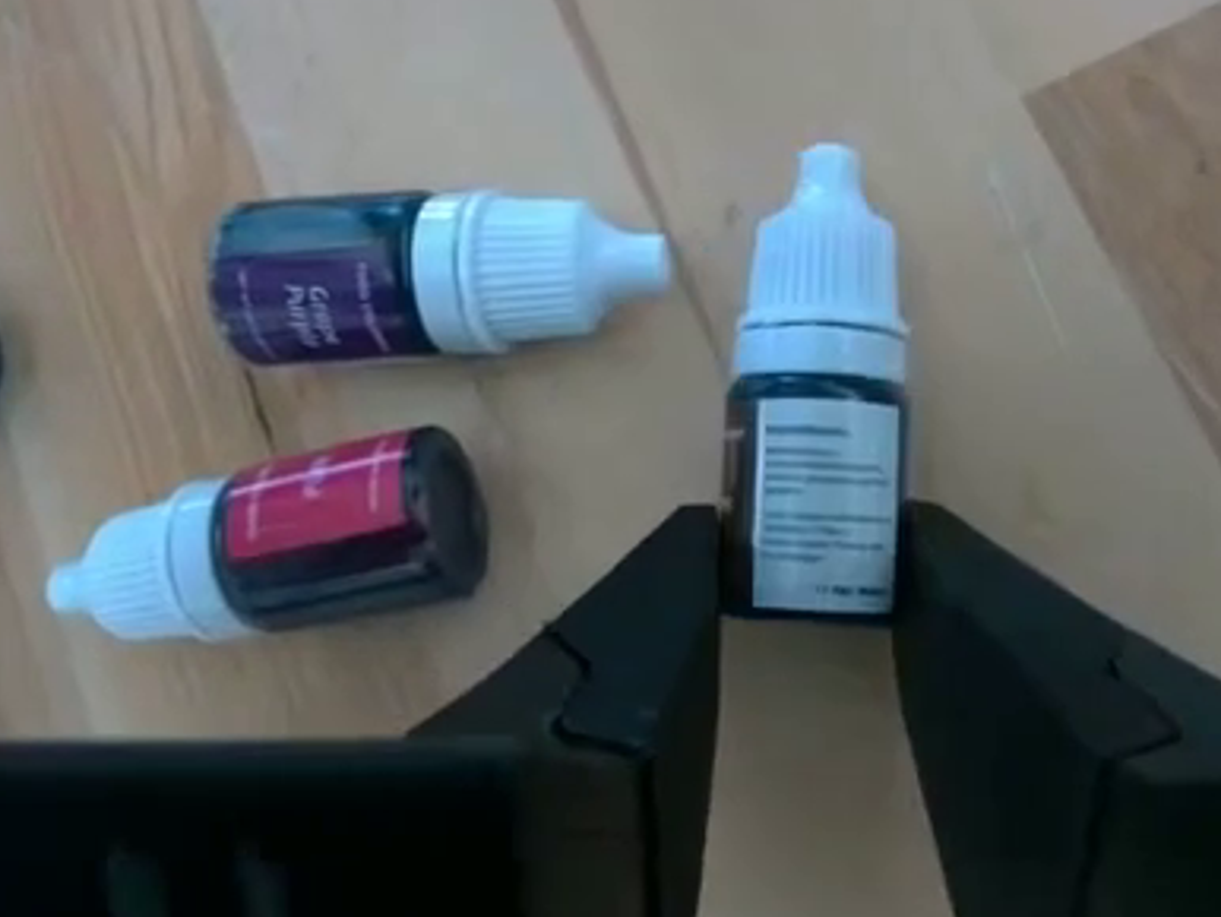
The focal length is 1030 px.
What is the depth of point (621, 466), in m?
0.117
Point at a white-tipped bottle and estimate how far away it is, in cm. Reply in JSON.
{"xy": [817, 396], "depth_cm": 9.6}
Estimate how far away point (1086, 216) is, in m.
0.112
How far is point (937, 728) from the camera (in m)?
0.089
